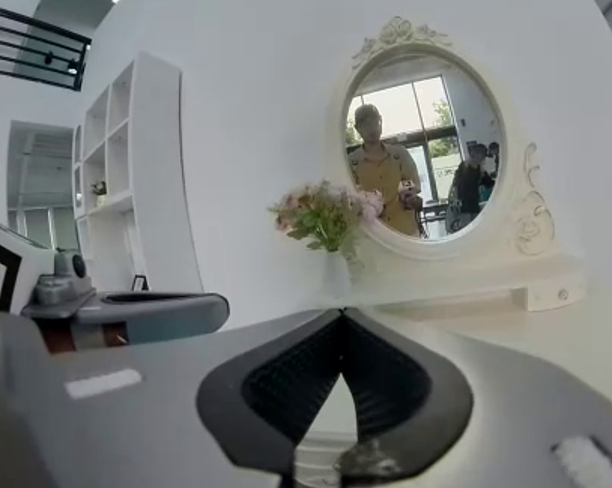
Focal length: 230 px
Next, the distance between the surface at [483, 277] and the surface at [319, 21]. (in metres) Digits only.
0.926
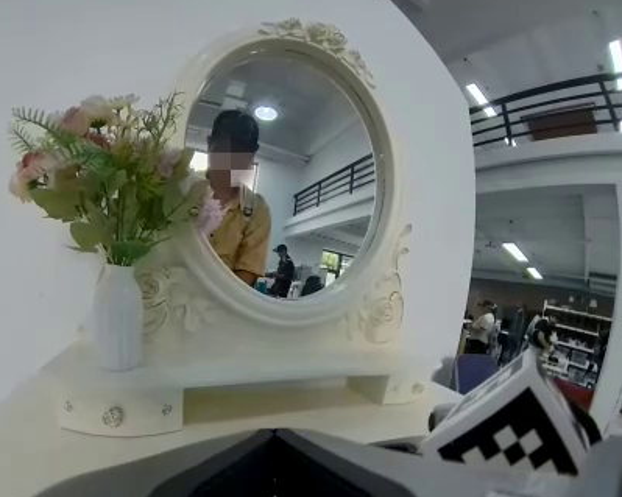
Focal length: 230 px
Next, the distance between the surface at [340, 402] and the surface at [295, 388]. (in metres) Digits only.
0.096
